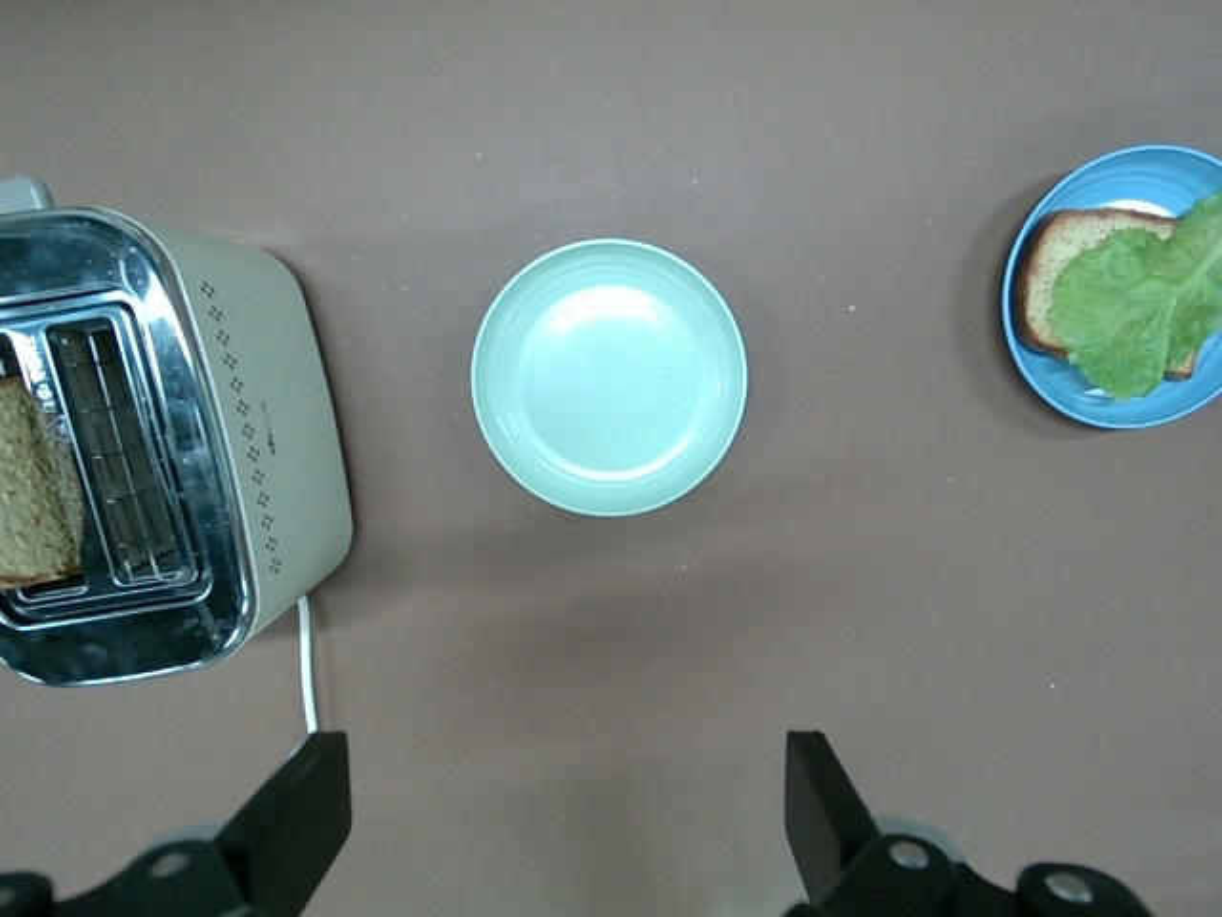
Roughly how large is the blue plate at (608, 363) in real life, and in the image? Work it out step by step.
Physical size ≈ 20.0 cm
Edge pixels: (609, 239), (609, 514)
Size in pixels = 514 − 239 = 275 px
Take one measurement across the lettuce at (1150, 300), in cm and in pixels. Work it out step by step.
Physical size ≈ 10.2 cm
Edge pixels: (1125, 230), (1174, 363)
Size in pixels = √((1174 − 1125)² + (363 − 230)²) = 142 px
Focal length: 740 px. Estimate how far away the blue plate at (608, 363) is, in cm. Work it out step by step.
Depth = focal length × physical size / size in pixels = 740 × 20.0 / 275 = 53.8 cm
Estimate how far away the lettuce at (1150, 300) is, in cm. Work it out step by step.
Depth = focal length × physical size / size in pixels = 740 × 10.2 / 142 = 53.2 cm
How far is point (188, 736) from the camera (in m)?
0.606
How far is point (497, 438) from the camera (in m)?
0.546
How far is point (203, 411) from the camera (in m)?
0.381
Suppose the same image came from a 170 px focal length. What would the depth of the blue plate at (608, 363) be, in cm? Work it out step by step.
Depth = focal length × physical size / size in pixels = 170 × 20.0 / 275 = 12.4 cm
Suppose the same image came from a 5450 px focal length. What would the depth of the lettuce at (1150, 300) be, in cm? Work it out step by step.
Depth = focal length × physical size / size in pixels = 5450 × 10.2 / 142 = 391.5 cm
